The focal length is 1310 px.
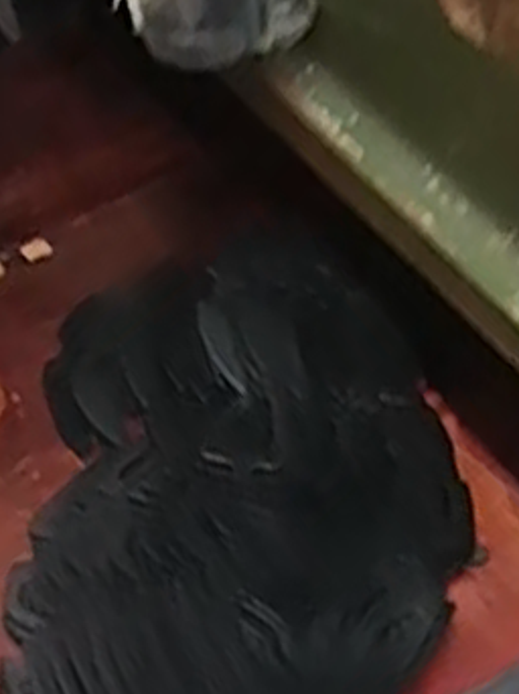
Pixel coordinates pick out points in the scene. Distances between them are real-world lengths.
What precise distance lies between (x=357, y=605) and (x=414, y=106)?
0.193 m

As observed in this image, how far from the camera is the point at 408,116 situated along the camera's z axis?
516 millimetres

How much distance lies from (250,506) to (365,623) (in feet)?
0.215

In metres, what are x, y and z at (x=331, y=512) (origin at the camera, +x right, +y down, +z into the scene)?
(0.028, 0.064, 0.512)

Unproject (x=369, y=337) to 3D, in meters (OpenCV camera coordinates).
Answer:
(0.051, -0.004, 0.597)

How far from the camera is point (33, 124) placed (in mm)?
752

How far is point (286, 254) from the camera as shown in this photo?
1.970ft

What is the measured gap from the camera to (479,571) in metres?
0.526

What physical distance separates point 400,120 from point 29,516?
228 mm

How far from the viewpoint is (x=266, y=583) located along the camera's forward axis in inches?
19.24

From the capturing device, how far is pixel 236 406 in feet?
1.788

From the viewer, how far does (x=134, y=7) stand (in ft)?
1.721

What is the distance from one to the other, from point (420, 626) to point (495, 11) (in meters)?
0.221

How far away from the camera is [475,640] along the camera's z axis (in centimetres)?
50.4

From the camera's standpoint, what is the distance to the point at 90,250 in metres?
0.682

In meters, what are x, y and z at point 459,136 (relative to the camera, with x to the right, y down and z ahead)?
(0.076, -0.080, 0.496)

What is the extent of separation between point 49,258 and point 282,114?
0.557ft

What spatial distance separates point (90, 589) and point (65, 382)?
0.420ft
